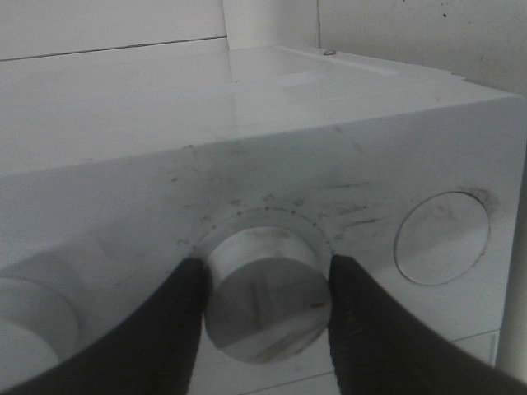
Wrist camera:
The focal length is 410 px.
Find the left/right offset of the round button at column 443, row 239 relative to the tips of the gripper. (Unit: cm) I'd say 6.1cm right.
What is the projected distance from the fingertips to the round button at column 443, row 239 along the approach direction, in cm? The round button at column 443, row 239 is 2.1cm ahead.
